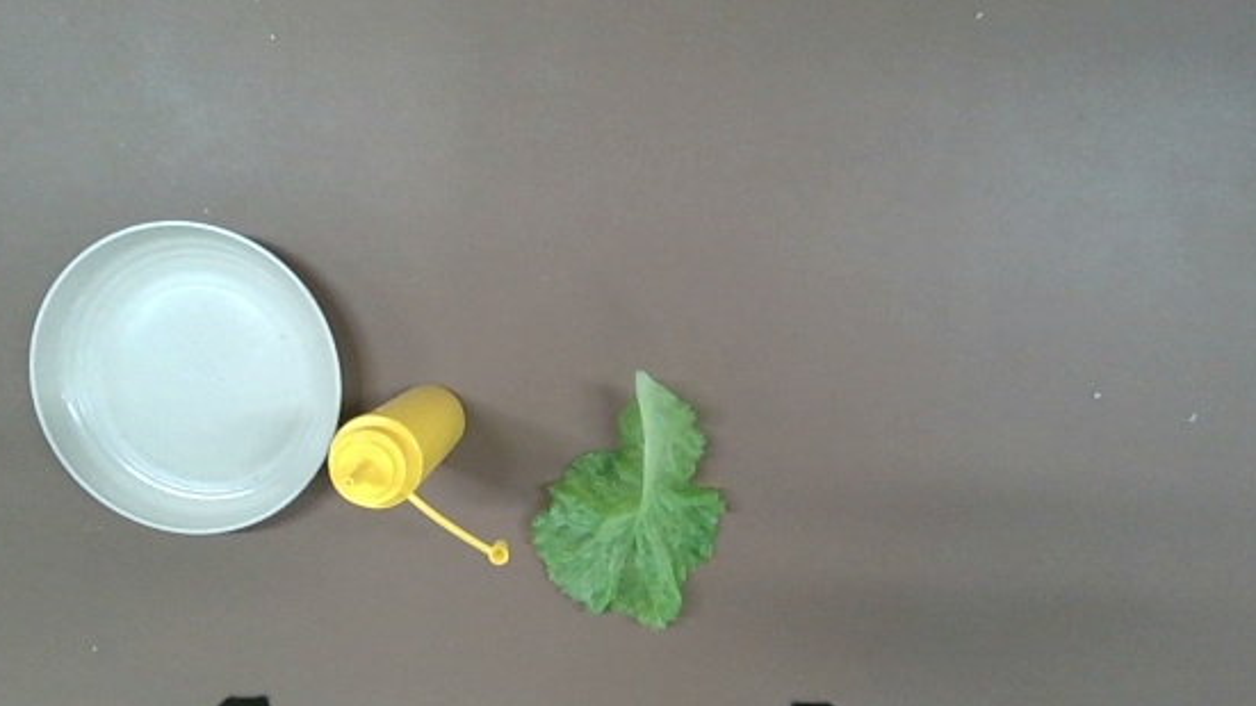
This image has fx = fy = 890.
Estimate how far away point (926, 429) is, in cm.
56.8
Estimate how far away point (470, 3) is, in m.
0.536
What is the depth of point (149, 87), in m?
0.549
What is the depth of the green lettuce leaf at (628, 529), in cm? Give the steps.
True size ≈ 14.2 cm
Edges: (579, 603), (697, 427)
Size in pixels = √((697 − 579)² + (603 − 427)²) = 212 px
Distance from the camera = focal length × true size ÷ size in pixels = 890 × 14.2 ÷ 212 = 59.6 cm
